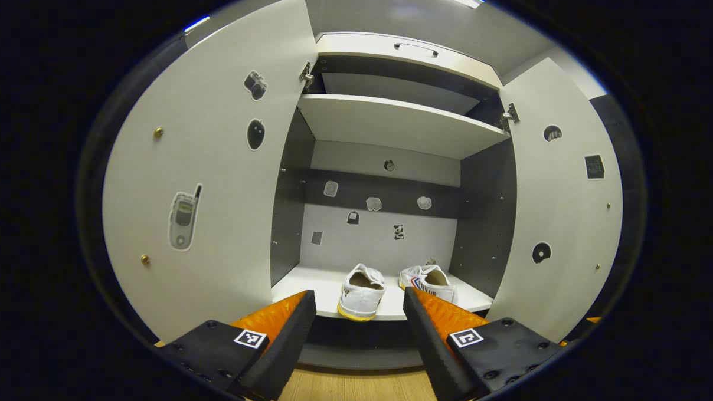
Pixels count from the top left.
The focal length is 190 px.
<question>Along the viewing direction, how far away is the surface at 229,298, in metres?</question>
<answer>0.150 m</answer>
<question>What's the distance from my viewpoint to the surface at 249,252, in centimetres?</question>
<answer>20.8 cm</answer>
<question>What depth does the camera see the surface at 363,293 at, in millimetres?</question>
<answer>247 mm</answer>
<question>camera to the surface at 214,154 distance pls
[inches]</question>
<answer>5.1 in</answer>
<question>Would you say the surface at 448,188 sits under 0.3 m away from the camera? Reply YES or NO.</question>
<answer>NO</answer>
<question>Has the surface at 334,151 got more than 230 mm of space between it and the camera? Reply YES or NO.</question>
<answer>YES</answer>
